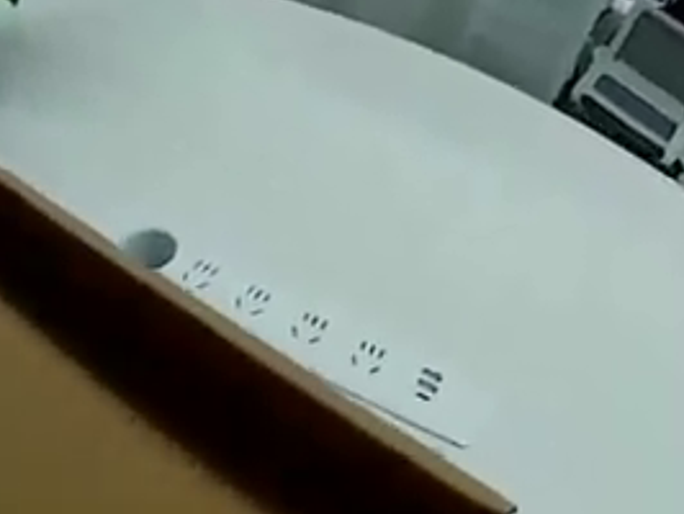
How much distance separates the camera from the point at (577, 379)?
Depth: 0.371 m.
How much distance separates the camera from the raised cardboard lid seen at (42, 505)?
Depth: 0.111 m.
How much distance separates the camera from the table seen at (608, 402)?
Depth: 0.362 m.
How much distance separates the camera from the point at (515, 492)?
Depth: 0.291 m.
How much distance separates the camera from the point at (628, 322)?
Depth: 0.438 m.
